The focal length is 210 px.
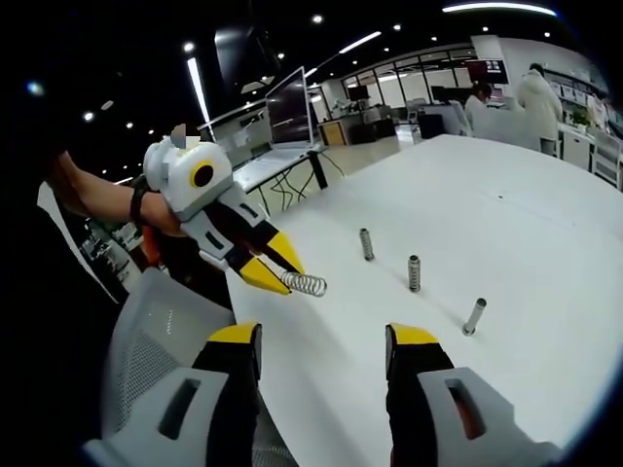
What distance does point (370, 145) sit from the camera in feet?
13.828

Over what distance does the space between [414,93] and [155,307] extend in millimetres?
6316

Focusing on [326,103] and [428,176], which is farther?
[326,103]

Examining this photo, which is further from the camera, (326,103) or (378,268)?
(326,103)

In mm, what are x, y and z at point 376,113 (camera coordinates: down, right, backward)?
(-3219, 1457, -4478)

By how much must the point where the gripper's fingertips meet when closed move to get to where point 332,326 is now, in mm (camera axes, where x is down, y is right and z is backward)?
(57, 13, -132)

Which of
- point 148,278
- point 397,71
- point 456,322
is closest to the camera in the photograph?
point 456,322

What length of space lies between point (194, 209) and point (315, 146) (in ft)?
1.428

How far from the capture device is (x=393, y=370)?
7.5cm

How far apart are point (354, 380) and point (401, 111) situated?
19.369 ft

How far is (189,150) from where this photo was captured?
5.85 inches

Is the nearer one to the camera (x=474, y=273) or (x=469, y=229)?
(x=474, y=273)

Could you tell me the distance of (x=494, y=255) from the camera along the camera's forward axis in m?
0.239

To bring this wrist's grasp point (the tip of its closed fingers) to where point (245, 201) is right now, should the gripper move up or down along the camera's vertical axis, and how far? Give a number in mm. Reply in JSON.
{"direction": "up", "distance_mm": 101}

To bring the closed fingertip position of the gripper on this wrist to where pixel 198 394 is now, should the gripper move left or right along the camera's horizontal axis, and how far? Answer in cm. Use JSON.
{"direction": "left", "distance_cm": 4.3}

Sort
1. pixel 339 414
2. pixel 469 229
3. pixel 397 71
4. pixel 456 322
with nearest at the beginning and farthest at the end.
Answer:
pixel 339 414
pixel 456 322
pixel 469 229
pixel 397 71

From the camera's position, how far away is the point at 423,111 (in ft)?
12.223

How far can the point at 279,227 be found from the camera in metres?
0.550

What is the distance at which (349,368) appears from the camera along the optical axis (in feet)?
0.659

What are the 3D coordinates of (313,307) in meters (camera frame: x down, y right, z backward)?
(0.103, -0.009, -0.293)

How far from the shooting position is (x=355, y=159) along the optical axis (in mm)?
3535

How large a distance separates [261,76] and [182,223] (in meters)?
5.724

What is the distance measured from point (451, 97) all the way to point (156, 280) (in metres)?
5.846

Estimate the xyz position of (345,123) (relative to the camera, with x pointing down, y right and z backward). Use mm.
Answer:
(-2820, 621, -4472)

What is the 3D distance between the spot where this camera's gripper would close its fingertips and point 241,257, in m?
0.106

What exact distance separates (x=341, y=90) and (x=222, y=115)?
3.574 meters

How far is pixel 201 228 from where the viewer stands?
0.608 feet
